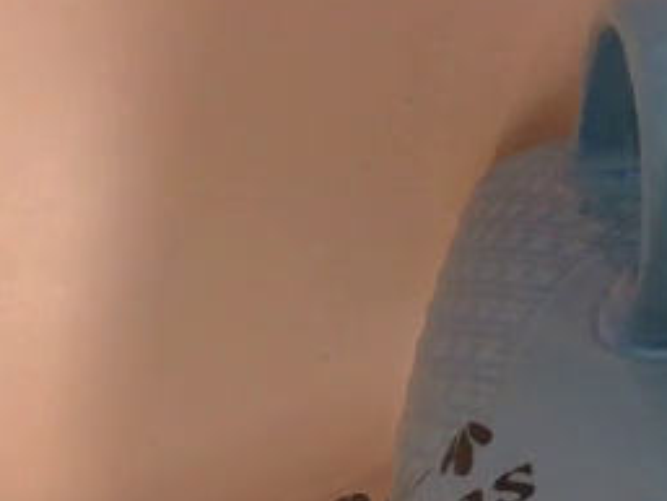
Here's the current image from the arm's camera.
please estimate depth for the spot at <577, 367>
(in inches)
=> 4.5 inches
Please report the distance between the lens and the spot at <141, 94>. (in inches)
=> 7.1 inches
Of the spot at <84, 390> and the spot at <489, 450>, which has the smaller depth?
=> the spot at <489, 450>
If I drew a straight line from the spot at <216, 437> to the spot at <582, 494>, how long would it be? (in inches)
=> 4.8 inches
